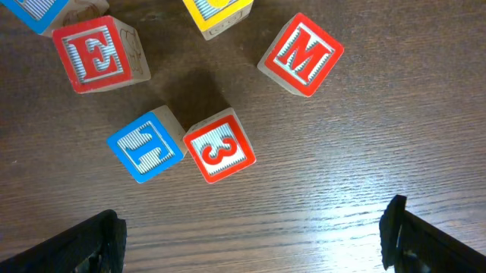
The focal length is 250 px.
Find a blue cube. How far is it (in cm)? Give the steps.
Location: (146, 148)
Endpoints: (135, 120), (166, 168)
Size in the image = √((166 − 135)² + (168 − 120)²) = 57 px
True size ≈ 3.0 cm
Distance from the camera = focal length × true size / size in the image = 250 × 3.0 / 57 = 13.2 cm
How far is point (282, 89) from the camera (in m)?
0.156
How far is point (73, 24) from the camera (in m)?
0.113
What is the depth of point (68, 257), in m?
0.065
